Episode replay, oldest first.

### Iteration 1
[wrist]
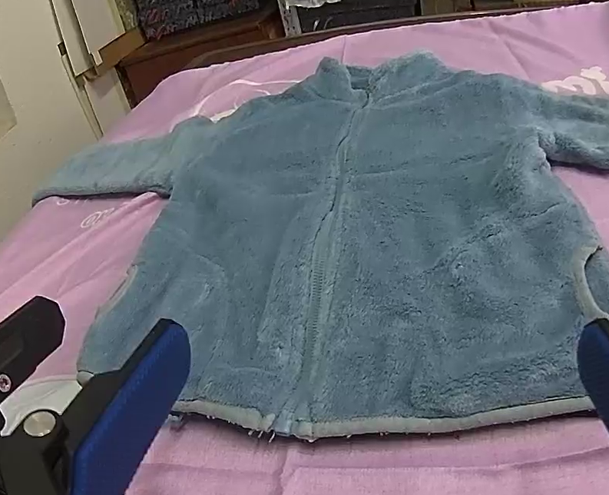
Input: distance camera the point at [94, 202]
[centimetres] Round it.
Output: 51 centimetres
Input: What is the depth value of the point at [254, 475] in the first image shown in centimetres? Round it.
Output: 22 centimetres

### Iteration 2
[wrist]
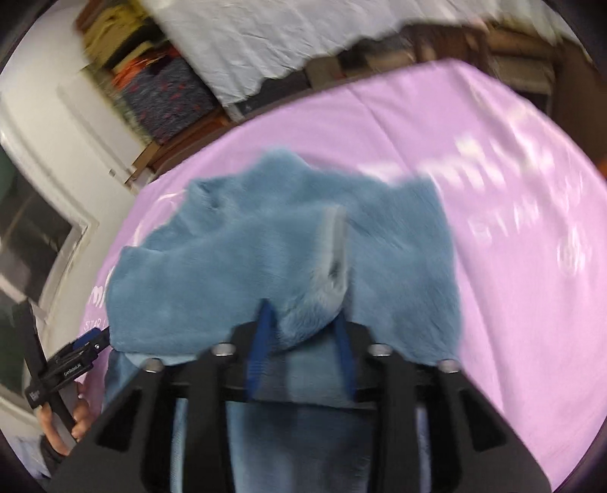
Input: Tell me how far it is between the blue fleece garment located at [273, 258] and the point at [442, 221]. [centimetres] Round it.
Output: 12 centimetres
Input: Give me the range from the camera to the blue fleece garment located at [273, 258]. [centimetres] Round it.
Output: 15 centimetres
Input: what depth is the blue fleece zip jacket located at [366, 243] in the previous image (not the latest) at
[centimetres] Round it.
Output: 32 centimetres
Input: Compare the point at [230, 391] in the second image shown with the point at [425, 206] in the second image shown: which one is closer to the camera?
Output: the point at [230, 391] in the second image shown
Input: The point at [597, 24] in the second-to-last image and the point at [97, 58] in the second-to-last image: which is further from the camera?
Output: the point at [97, 58] in the second-to-last image
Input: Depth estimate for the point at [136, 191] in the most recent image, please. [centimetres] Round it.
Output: 112 centimetres
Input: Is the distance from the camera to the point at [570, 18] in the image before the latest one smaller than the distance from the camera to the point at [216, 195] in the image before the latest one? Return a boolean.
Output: false
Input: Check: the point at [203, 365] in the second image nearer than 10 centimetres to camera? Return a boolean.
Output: true
